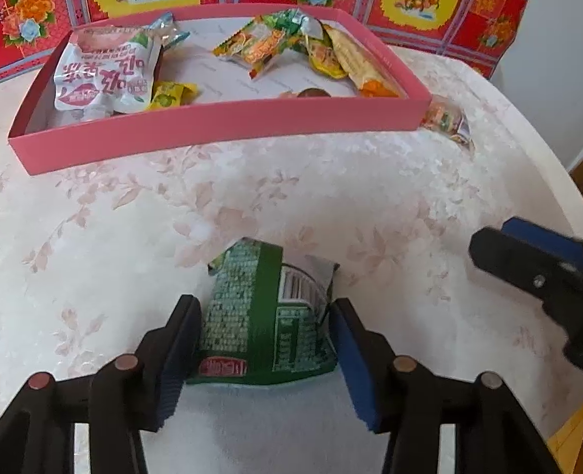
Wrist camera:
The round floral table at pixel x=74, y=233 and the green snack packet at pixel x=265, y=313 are 10.8 centimetres apart.
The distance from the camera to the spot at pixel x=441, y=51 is 34.0 centimetres.
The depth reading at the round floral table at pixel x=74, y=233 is 12.8 centimetres.
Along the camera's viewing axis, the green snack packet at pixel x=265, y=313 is 10.1 centimetres out.
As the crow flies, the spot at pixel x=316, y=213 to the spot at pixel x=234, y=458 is 12.2 centimetres.
